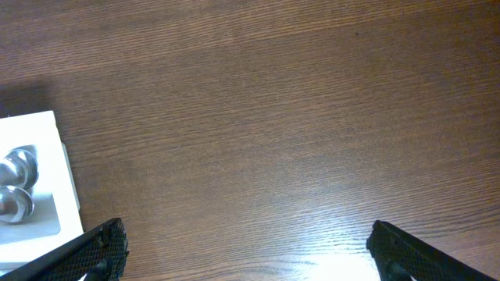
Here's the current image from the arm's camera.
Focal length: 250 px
Left of the end effector or right of it, where's the metal utensil at (16, 201)? left
Quick check: fingertips to the metal utensil at (16, 201), along the approach axis, how far? 127 mm
